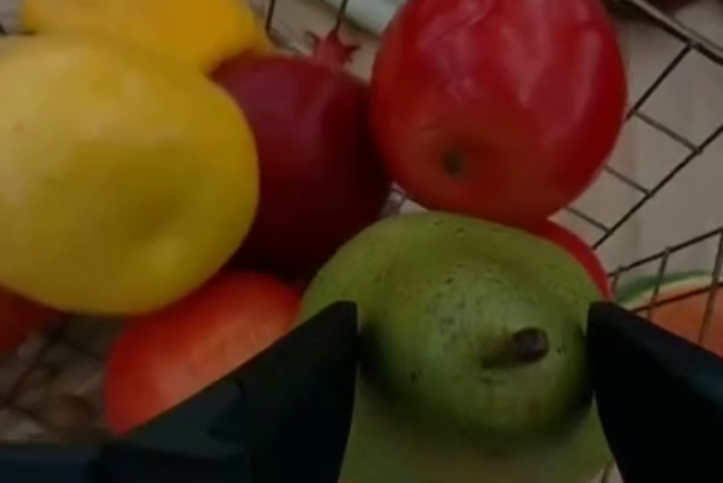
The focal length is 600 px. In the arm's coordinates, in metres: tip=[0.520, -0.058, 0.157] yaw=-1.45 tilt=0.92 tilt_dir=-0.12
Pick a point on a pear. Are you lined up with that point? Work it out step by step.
Pear: pixel (461, 362)
Where the gripper would land if lowered straight down: (482, 334)
Gap right in the picture ≈ -0.008 m
Gap up in the picture ≈ -0.009 m
Picture right, in the arm's axes = (cos(yaw), sin(yaw)) = (cos(-1.45), sin(-1.45)) = (0.121, -0.993)
Picture up, in the arm's axes = (-sin(yaw), cos(yaw)) = (0.993, 0.121)
Move = gap right · picture right + gap up · picture up = -0.008 · (0.121, -0.993) + (-0.009) · (0.993, 0.121) = (-0.010, 0.007) m
New position = tip + move = (0.520, -0.058) + (-0.010, 0.007) = (0.510, -0.051) m
Length of the move = √((-0.010)² + 0.007²) = 0.012 m
Lined up (within 0.02 m)? 0.012 < 0.02, so yes
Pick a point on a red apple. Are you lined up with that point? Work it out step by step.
Red apple: pixel (501, 89)
Where the gripper would land if lowered straight down: (482, 334)
Gap right in the picture ≈ 0.013 m
Gap up in the picture ≈ 0.074 m
Picture right, in the arm's axes = (cos(yaw), sin(yaw)) = (cos(-1.45), sin(-1.45)) = (0.121, -0.993)
Picture up, in the arm's axes = (-sin(yaw), cos(yaw)) = (0.993, 0.121)
Move = gap right · picture right + gap up · picture up = 0.013 · (0.121, -0.993) + 0.074 · (0.993, 0.121) = (0.075, -0.004) m
New position = tip + move = (0.520, -0.058) + (0.075, -0.004) = (0.595, -0.062) m
Length of the move = √(0.075² + (-0.004)²) = 0.075 m
Lined up (within 0.02 m)? 0.075 ≥ 0.02, so no
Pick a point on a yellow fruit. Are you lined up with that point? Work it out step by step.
Yellow fruit: pixel (85, 171)
Where the gripper would land if lowered straight down: (482, 334)
Gap right in the picture ≈ -0.080 m
Gap up in the picture ≈ 0.038 m
Picture right, in the arm's axes = (cos(yaw), sin(yaw)) = (cos(-1.45), sin(-1.45)) = (0.121, -0.993)
Picture up, in the arm's axes = (-sin(yaw), cos(yaw)) = (0.993, 0.121)
Move = gap right · picture right + gap up · picture up = -0.080 · (0.121, -0.993) + 0.038 · (0.993, 0.121) = (0.028, 0.084) m
New position = tip + move = (0.520, -0.058) + (0.028, 0.084) = (0.548, 0.026) m
Length of the move = √(0.028² + 0.084²) = 0.089 m
Lined up (within 0.02 m)? 0.089 ≥ 0.02, so no
